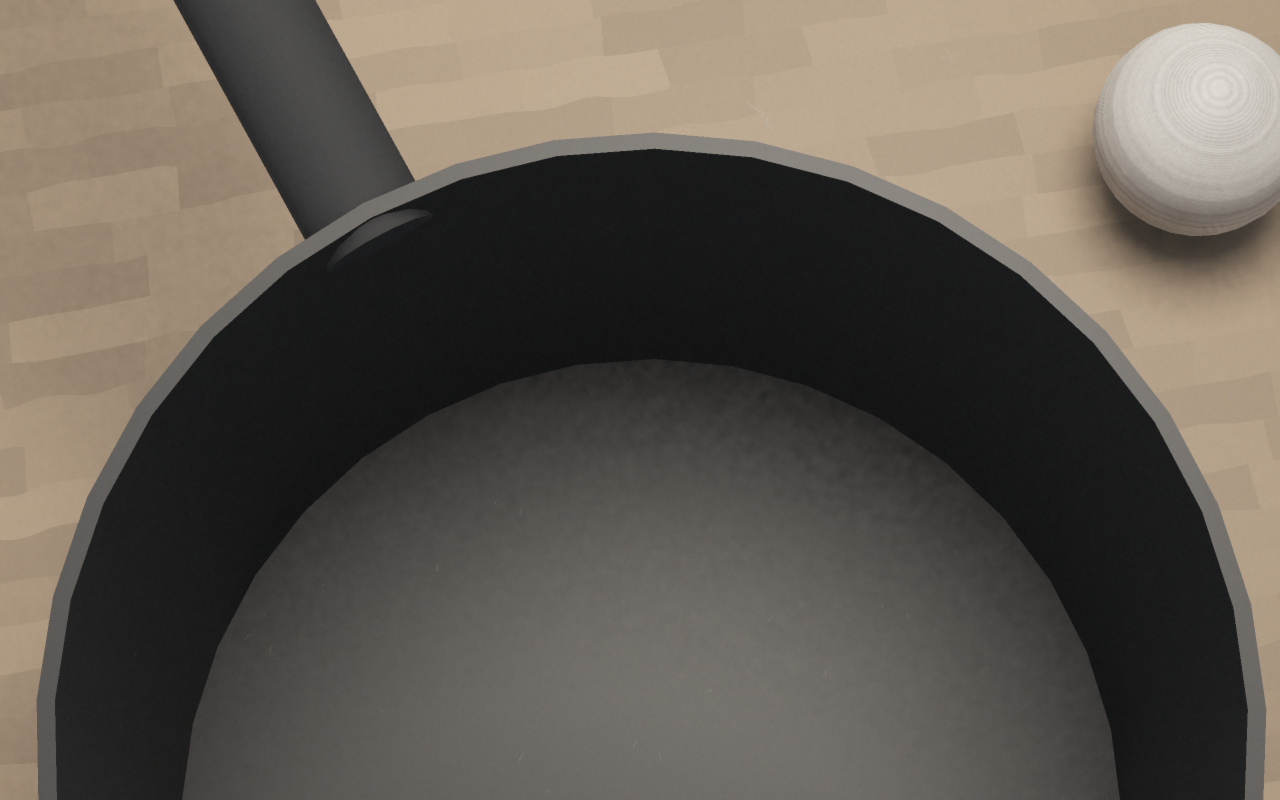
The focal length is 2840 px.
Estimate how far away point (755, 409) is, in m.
0.592
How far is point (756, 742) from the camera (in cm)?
57.2
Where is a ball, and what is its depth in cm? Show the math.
Position in the image: (1192, 129)
Edge pixels: (1186, 24), (1186, 234)
Apparent size = 234 - 24 = 210 px
Real size: about 4.3 cm
Distance = focal length * real size / apparent size = 2840 * 4.3 / 210 = 58.2 cm
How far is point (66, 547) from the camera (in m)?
0.588
